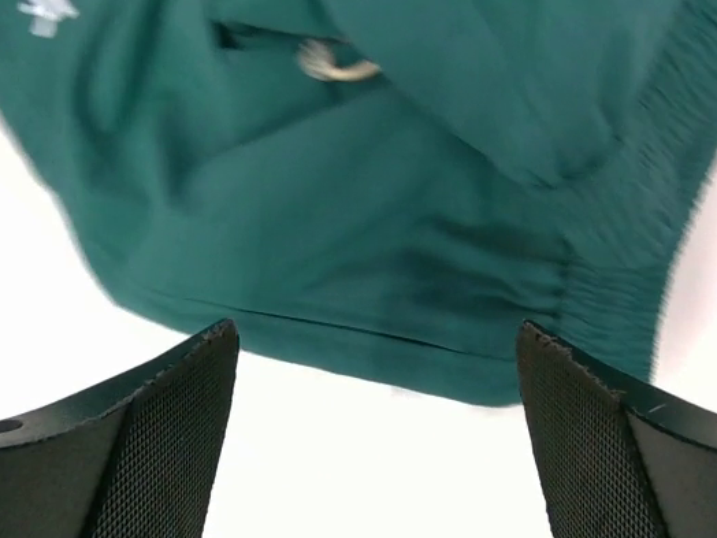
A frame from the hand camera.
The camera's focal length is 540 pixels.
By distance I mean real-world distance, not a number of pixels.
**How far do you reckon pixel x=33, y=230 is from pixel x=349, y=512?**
around 26.7 cm

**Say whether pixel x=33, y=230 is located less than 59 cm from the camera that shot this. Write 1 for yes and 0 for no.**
1

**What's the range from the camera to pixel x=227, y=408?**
around 14.6 cm

